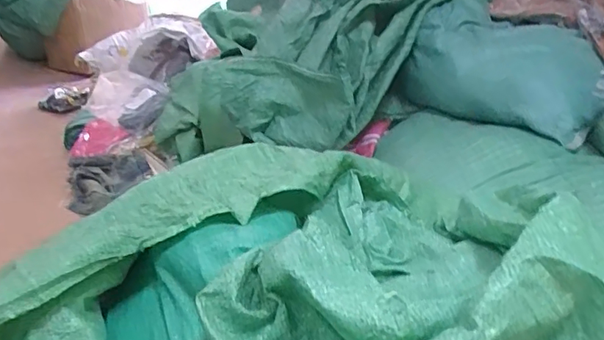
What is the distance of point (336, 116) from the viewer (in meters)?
1.189

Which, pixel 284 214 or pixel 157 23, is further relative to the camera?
pixel 157 23

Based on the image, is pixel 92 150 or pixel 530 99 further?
pixel 92 150

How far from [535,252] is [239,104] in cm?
99.9

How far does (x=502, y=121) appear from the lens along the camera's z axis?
1132 millimetres

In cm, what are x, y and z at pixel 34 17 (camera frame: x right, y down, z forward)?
(-127.6, -72.6, 245.5)

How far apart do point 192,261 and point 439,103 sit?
0.891 meters

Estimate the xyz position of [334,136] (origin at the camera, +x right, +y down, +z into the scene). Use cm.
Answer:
(7.6, -7.9, 121.6)

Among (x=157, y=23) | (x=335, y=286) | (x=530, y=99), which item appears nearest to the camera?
(x=335, y=286)

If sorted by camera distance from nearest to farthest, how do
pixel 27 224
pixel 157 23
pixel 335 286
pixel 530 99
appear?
pixel 335 286
pixel 530 99
pixel 27 224
pixel 157 23

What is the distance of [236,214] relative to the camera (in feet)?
1.953

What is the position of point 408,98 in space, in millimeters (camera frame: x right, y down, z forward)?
(269, -180, 1320)

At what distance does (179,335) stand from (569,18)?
118.5cm

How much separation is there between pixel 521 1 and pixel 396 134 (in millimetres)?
496

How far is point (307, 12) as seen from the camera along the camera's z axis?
140.0 cm

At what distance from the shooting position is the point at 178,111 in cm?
153.0

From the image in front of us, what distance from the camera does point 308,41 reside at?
1366 mm

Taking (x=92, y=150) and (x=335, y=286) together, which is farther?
(x=92, y=150)

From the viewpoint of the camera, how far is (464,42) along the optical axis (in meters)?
1.231

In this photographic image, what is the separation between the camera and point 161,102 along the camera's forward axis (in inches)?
64.99

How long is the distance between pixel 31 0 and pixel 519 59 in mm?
2208

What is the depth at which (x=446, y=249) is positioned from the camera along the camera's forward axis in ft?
2.084

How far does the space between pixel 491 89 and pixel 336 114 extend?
1.131 feet
